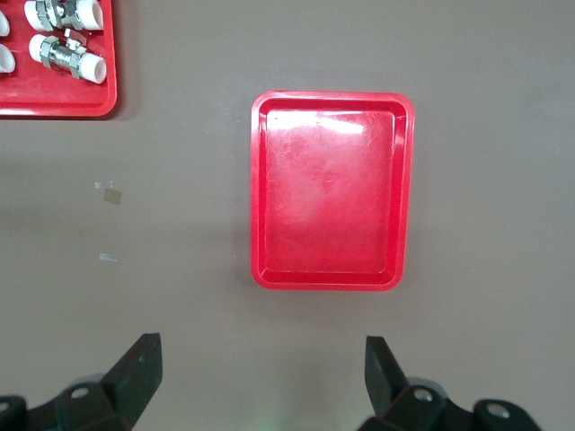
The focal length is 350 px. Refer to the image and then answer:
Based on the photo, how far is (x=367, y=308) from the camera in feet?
2.112

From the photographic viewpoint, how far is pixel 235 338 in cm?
65.5

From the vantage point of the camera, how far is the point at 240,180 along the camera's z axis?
60.6 centimetres

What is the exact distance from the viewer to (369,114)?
58.5cm

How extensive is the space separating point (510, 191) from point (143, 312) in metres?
0.700

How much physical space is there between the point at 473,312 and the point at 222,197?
51.0 cm

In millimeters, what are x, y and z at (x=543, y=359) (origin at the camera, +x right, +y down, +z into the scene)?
(485, 273, 659)

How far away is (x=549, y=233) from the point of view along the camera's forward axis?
0.619 m

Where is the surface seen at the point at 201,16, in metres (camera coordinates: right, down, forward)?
(-0.144, -0.327, 0.562)

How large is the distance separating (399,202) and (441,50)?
0.852 feet

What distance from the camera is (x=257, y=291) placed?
64.0 centimetres

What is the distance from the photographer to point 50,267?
0.633 m

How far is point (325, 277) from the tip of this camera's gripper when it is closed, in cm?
46.6

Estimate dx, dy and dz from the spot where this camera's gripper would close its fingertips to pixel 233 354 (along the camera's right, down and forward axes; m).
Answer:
(-0.097, 0.202, 0.497)

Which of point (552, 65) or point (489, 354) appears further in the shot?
point (489, 354)

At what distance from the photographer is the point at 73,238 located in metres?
0.624

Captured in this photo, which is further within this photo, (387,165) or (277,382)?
(277,382)

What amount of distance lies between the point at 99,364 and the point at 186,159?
43.2 cm

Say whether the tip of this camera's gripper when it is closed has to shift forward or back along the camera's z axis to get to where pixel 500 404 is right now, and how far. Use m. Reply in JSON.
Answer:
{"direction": "back", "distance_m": 0.066}

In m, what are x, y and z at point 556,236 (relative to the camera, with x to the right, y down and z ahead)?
(0.480, 0.036, 0.620)

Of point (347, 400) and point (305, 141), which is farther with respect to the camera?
point (347, 400)

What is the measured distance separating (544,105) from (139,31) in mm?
688

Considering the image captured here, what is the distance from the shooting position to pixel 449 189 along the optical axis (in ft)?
1.991

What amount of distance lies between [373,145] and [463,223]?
0.702 feet

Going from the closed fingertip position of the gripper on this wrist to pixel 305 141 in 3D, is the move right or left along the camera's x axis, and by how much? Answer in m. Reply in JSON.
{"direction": "right", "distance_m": 0.037}
